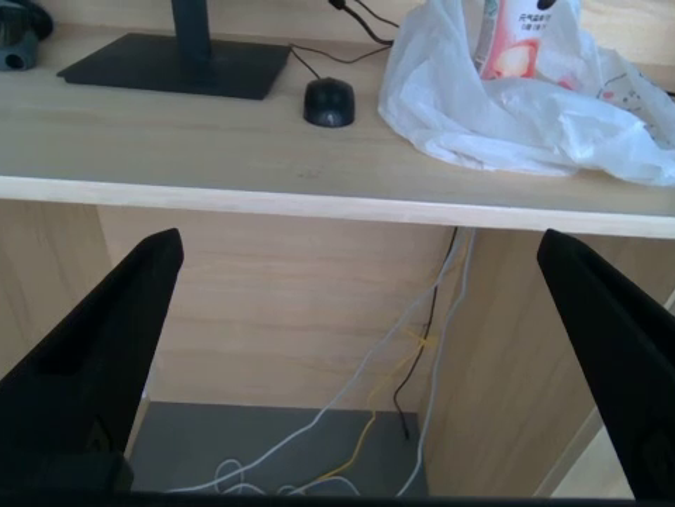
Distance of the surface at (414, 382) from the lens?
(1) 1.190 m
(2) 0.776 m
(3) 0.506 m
(1) 1.190 m
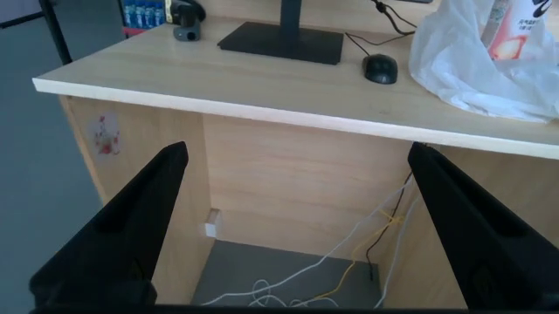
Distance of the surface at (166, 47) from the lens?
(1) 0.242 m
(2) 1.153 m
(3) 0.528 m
(3) 0.528 m
